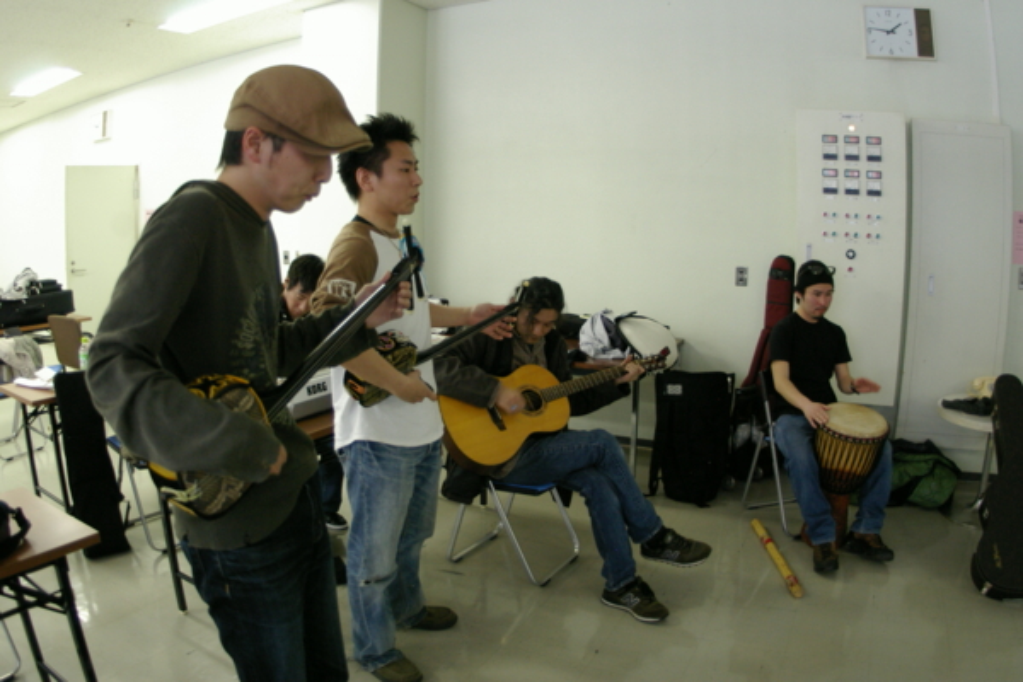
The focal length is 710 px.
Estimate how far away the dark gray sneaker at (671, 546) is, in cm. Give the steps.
Edge pixels: (647, 540), (709, 555)
Real size across the view ≈ 24.0 cm
Size in pixels = √((709 - 647)² + (555 - 540)²) = 64 px
Depth = focal length · real size / size in pixels = 710 · 24.0 / 64 = 266.2 cm
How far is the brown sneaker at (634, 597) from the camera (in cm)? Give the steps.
Edge pixels: (604, 589), (665, 618)
Real size across the view ≈ 25.2 cm
Size in pixels = √((665 - 604)² + (618 - 589)²) = 68 px
Depth = focal length · real size / size in pixels = 710 · 25.2 / 68 = 263.1 cm
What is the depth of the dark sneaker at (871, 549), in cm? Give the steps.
Edge pixels: (844, 537), (894, 556)
Real size across the view ≈ 22.6 cm
Size in pixels = √((894 - 844)² + (556 - 537)²) = 53 px
Depth = focal length · real size / size in pixels = 710 · 22.6 / 53 = 302.8 cm
